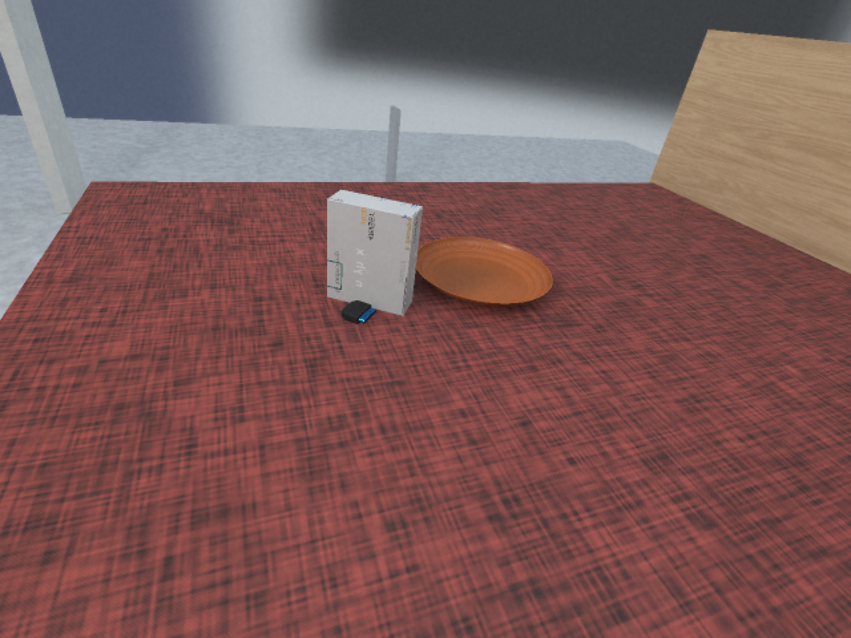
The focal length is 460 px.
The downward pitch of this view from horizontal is 34°.
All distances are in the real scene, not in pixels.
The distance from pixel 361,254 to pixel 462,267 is 17.5 cm.
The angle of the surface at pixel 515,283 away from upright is 90°.
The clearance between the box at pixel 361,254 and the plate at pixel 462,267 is 2.2 cm.
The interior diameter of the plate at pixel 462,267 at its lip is 17.1 cm.
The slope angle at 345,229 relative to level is 90°.
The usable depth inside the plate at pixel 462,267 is 1.8 cm.
